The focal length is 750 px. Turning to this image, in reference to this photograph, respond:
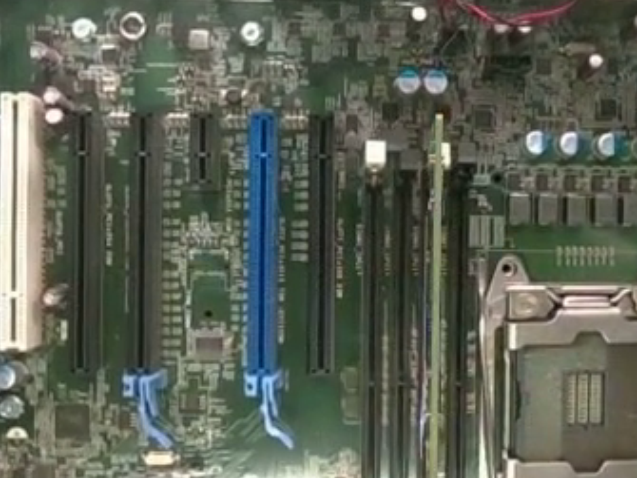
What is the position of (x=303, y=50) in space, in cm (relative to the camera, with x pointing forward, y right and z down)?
(27.1, -0.5, -6.8)

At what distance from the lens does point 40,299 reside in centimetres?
27.0

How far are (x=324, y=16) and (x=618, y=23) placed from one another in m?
0.11

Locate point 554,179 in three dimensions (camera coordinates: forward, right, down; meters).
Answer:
(0.267, 0.086, -0.022)

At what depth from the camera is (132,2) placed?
0.899ft

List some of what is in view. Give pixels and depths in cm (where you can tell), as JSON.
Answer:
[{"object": "motherboard", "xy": [227, 404], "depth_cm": 27.2}, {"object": "empty processor socket", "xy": [586, 391], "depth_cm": 26.4}, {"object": "ram", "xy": [434, 326]}]

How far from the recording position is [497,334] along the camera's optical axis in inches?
10.48

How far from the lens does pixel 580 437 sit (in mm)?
264

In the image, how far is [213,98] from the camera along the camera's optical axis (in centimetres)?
27.2

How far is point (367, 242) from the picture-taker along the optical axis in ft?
0.88

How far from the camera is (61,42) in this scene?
0.900 ft

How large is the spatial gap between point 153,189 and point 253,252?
1.63 inches

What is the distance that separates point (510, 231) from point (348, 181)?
61 mm

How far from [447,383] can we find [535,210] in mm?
70

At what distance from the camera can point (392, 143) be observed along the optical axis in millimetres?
268
